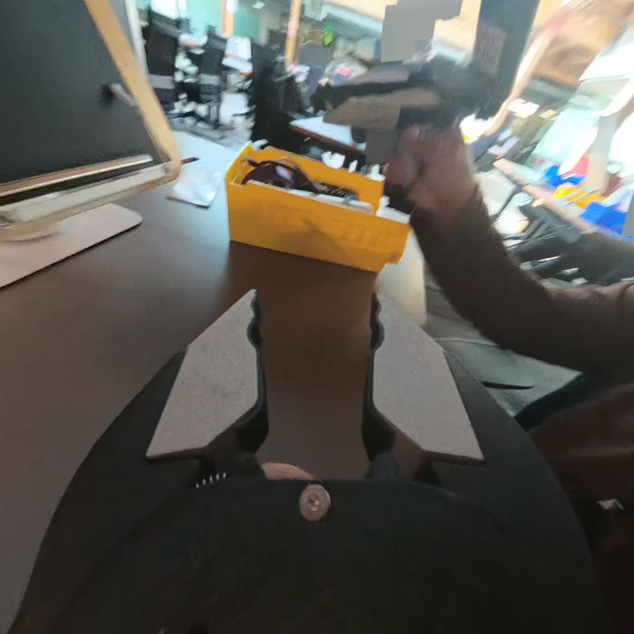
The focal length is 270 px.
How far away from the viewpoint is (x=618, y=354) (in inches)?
12.78

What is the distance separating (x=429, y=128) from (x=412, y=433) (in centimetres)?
29.5

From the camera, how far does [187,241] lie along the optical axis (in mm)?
399

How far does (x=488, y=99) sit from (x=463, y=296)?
22.1cm

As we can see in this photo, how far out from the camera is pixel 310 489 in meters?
0.052

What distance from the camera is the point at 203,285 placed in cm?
34.1

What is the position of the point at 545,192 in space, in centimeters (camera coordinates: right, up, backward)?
(196.5, 107.1, -228.6)

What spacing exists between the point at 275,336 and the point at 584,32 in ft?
22.200

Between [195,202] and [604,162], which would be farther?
[604,162]

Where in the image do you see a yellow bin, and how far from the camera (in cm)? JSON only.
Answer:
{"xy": [316, 219], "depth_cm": 40.1}

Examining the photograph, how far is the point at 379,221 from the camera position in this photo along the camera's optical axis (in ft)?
1.317

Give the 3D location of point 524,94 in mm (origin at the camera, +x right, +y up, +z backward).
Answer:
(3377, 3607, -4321)

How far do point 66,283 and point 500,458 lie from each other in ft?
1.282

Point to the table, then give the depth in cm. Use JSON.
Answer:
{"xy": [103, 325], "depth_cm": 26.2}

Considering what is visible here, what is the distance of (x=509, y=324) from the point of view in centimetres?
36.9

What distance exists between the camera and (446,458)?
61 mm

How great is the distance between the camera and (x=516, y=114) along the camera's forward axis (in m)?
4.199

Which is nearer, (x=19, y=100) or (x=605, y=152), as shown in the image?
(x=19, y=100)

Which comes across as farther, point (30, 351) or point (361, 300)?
point (361, 300)
